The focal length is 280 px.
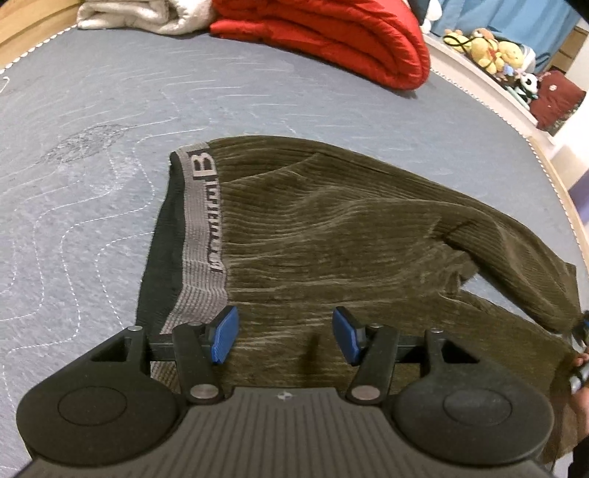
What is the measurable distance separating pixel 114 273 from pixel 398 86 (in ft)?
2.329

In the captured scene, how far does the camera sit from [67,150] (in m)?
0.264

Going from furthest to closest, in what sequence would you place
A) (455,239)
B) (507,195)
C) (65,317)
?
(507,195)
(455,239)
(65,317)

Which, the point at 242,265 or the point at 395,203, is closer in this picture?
the point at 242,265

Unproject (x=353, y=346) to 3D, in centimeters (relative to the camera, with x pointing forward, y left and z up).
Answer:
(9.7, -2.5, -3.9)

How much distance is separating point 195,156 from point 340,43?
0.530m

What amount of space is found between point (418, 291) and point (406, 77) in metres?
0.568

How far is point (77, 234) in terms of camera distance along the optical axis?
0.714ft

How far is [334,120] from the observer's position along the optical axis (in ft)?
1.395

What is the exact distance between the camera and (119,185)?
0.259 meters

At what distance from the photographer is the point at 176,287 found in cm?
19.4

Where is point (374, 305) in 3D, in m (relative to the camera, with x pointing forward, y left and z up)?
(0.238, -0.080, -0.055)

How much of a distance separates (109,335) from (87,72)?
1.805ft

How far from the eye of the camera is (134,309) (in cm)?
20.1

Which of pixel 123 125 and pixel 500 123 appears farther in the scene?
pixel 500 123

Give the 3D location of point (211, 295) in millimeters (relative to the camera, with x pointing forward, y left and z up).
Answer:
(202, 58, -39)

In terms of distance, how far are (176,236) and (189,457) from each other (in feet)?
0.672

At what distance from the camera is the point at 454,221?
0.298 metres

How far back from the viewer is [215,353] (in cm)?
9.1

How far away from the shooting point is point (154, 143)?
303 millimetres

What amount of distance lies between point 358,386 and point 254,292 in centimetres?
16.2

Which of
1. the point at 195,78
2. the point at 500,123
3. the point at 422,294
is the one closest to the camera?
the point at 422,294
